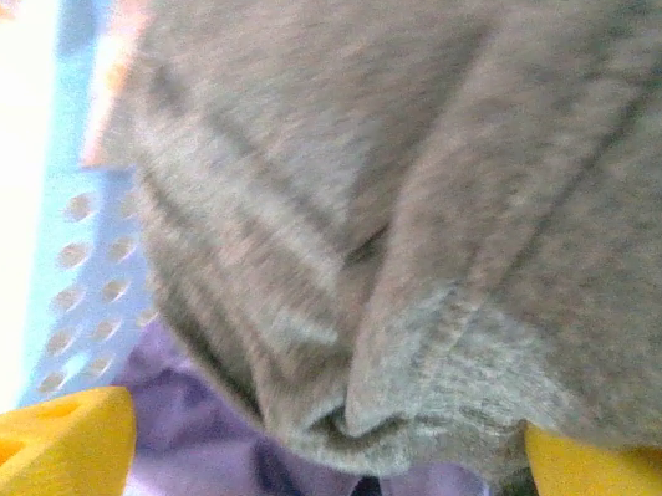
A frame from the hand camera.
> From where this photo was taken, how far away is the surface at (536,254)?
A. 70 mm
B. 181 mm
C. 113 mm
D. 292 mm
A.
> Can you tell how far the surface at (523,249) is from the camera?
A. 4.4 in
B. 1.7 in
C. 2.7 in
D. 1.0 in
C.
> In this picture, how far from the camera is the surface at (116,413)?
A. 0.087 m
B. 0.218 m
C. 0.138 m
A.
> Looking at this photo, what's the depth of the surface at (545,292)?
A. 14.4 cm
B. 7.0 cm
B.
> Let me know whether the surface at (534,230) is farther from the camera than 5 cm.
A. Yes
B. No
A.
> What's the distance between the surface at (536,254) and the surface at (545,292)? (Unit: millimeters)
6 mm
